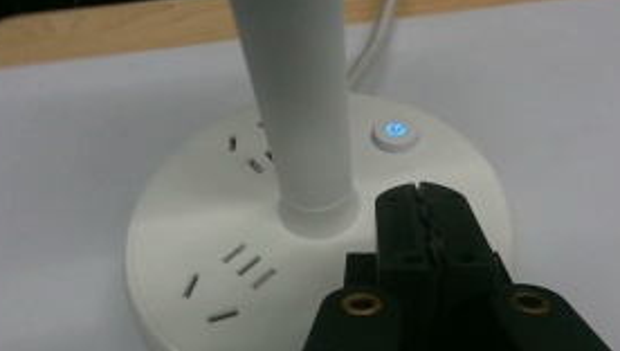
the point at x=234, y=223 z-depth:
14.7 centimeters
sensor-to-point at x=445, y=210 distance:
9.4 centimeters
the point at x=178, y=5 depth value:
35.5 centimeters
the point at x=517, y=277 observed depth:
15.8 centimeters
